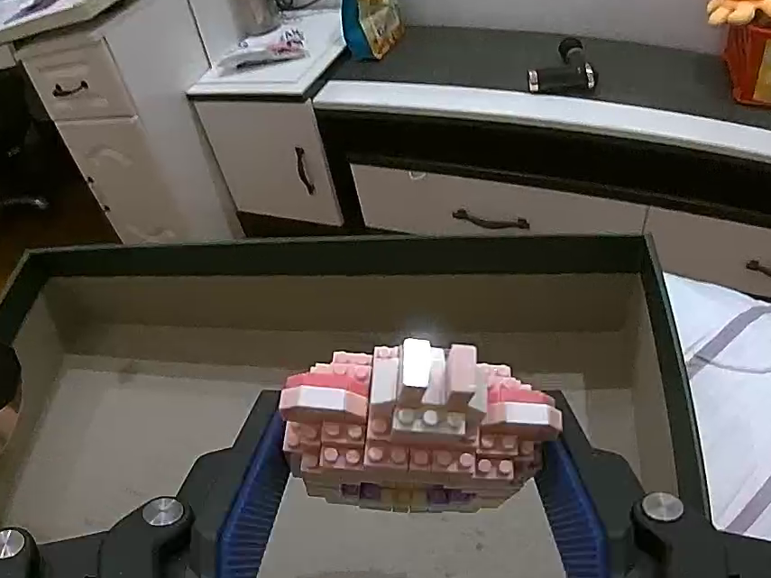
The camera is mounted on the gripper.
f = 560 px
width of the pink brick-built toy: 0.050 m
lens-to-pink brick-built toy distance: 0.088 m
